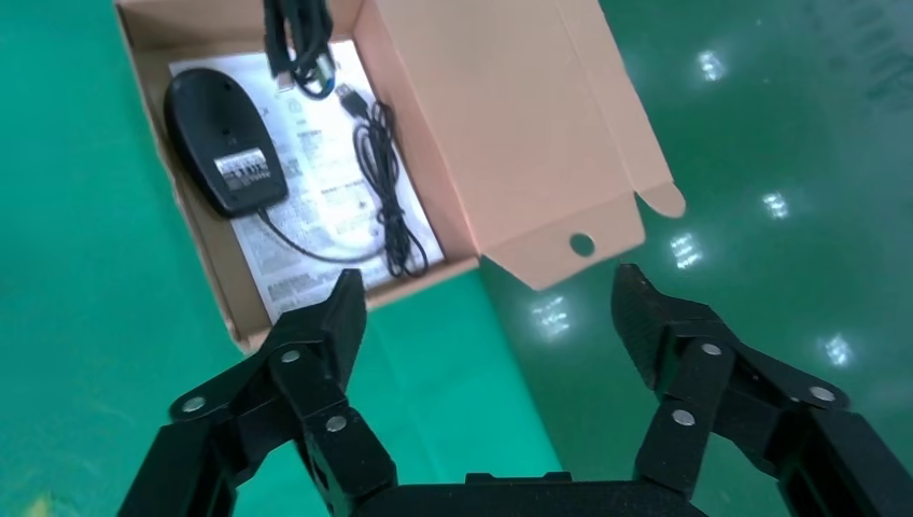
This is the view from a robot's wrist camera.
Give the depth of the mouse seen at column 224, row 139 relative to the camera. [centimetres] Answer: About 32.6 centimetres from the camera.
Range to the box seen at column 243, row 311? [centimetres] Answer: The box seen at column 243, row 311 sits about 33.5 centimetres away.
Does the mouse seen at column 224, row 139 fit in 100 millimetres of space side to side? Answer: Yes.
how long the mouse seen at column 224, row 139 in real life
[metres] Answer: Around 0.106 metres long.
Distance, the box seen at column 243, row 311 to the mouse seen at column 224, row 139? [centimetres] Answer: It comes to 12.2 centimetres.
